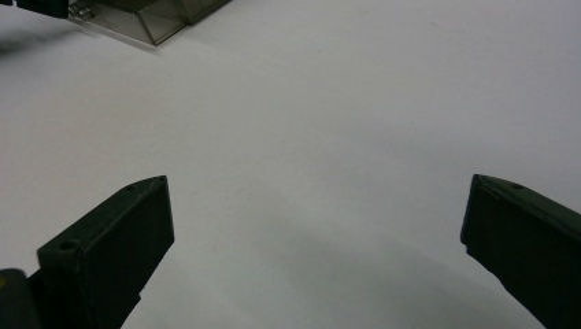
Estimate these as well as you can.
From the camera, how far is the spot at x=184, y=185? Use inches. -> I'd estimate 6.5 inches.
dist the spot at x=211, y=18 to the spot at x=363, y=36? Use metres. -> Looks like 0.152 metres.
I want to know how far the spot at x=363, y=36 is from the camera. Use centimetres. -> Estimated at 23.2 centimetres.
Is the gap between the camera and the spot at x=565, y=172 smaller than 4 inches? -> no
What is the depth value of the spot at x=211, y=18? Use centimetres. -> It's 28.9 centimetres away.
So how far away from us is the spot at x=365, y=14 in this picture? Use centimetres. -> I'd estimate 25.3 centimetres.
